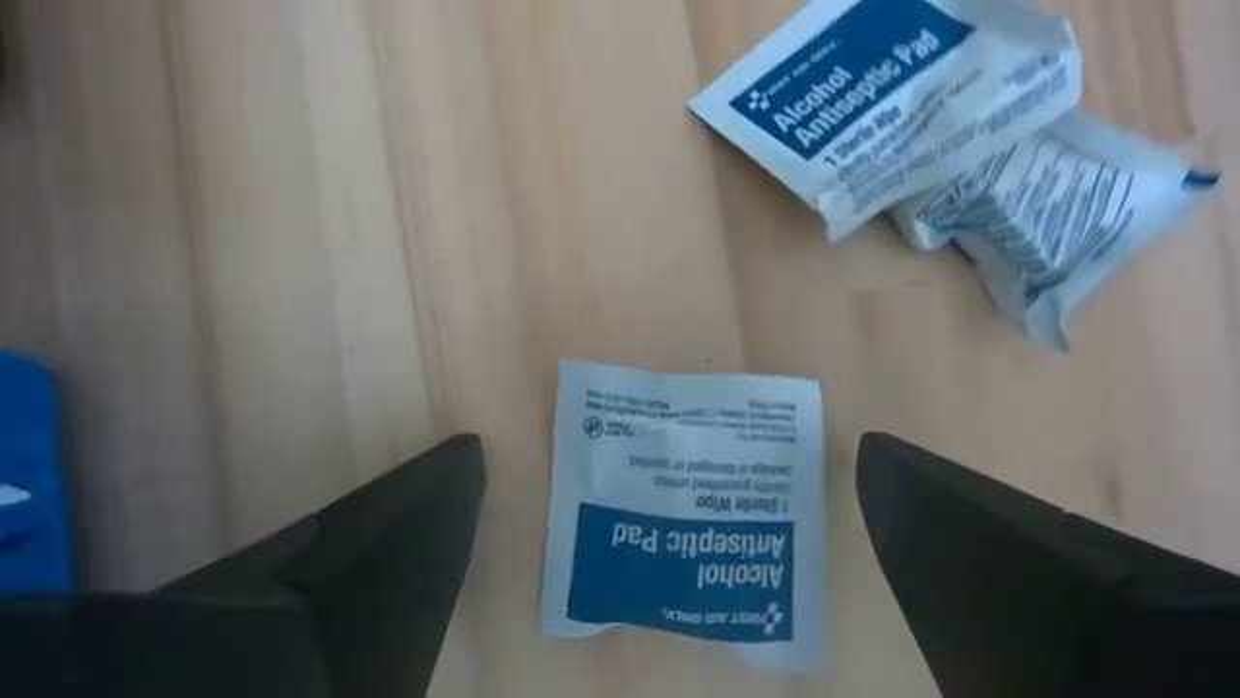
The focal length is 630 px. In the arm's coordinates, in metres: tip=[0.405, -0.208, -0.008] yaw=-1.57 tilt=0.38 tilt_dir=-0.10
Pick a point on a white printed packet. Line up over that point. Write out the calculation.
White printed packet: pixel (686, 520)
Going straight down, the gripper lands at: (679, 458)
Error right in the image ≈ 0.001 m
Error up in the image ≈ -0.010 m
Image right, in the arm's axes = (cos(yaw), sin(yaw)) = (cos(-1.57), sin(-1.57)) = (0.001, -1.000)
Image up, in the arm's axes = (-sin(yaw), cos(yaw)) = (1.000, 0.001)
Move = error right * image right + error up * image up = 0.001 * (0.001, -1.000) + (-0.010) * (1.000, 0.001) = (-0.010, -0.001) m
New position = tip + move = (0.405, -0.208) + (-0.010, -0.001) = (0.395, -0.209) m
Distance to move = sqrt((-0.010)^2 + (-0.001)^2) = 0.010 m
Lined up before moving (within 0.02 m)? 0.010 < 0.02, so yes
